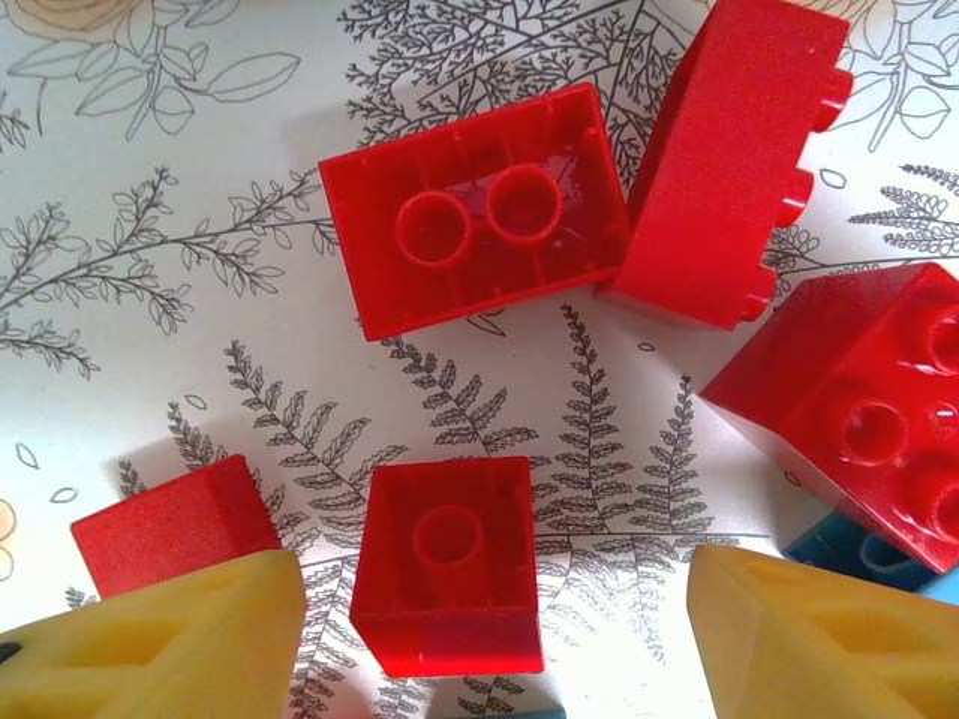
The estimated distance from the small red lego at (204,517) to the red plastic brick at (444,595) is 51 millimeters.
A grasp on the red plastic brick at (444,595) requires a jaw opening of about 30 millimeters.
